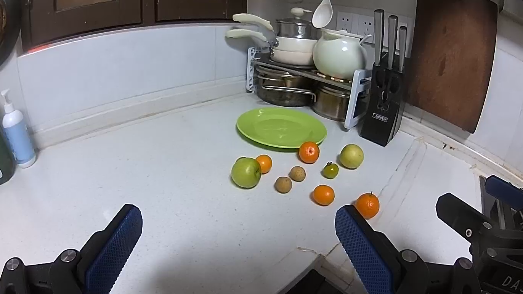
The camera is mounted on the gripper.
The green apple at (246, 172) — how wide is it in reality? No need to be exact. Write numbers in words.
Forty-eight millimetres

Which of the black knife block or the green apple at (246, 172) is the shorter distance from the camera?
The green apple

